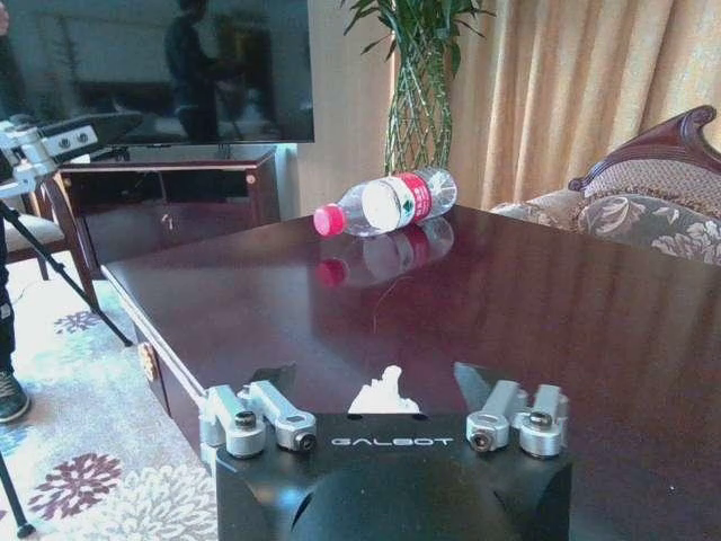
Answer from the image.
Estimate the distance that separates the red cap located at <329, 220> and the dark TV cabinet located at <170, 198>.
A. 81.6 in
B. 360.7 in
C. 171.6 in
A.
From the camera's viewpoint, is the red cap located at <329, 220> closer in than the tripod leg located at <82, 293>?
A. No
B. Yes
B.
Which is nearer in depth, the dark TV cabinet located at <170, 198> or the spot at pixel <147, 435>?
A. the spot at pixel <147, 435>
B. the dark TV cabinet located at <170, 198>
A.
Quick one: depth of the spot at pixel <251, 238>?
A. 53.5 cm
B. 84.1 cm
A.
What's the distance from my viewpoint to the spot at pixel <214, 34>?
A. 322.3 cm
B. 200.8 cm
B.
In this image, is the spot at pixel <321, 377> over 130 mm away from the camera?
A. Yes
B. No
A.
